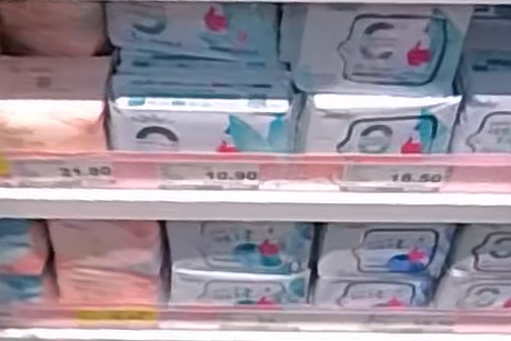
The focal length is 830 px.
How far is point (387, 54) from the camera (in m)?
0.66
